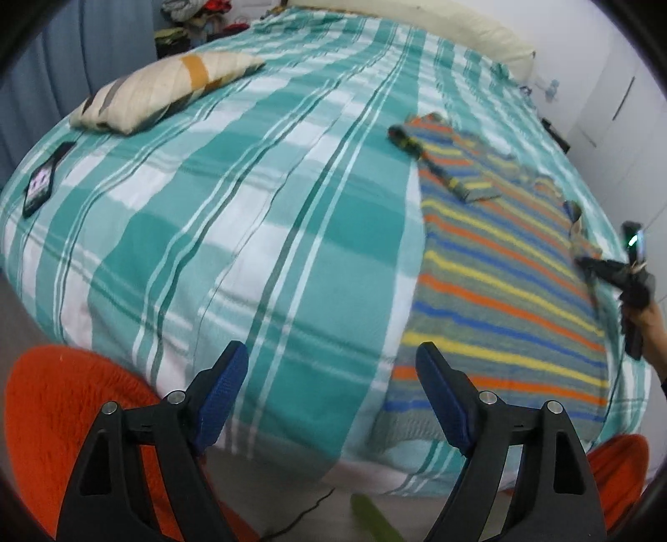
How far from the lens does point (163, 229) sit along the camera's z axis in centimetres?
20.3

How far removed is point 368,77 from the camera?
1.710ft

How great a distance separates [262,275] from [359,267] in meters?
0.080

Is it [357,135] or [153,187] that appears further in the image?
[357,135]

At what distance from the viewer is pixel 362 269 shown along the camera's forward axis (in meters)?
0.216

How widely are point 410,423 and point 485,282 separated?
158mm

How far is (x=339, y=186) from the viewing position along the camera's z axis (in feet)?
0.862

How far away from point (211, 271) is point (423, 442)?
225 mm

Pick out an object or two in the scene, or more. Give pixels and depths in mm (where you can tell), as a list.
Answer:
- striped knit sweater [500,292]: 228 mm
- phone [42,183]
- patterned pillow [166,91]: 293 mm
- long cream pillow [458,29]

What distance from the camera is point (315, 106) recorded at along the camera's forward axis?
0.364 meters

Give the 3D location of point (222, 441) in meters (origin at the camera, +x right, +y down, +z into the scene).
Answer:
(-0.098, 0.150, 0.183)

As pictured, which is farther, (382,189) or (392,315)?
(382,189)

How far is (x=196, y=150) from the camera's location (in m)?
0.273

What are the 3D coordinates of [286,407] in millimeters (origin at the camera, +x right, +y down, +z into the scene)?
(-33, 97, 169)

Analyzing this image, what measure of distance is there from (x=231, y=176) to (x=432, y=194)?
0.236 meters

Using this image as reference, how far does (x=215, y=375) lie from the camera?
0.265ft

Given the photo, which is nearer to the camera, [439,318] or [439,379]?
[439,379]

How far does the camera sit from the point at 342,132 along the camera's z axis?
0.327 metres
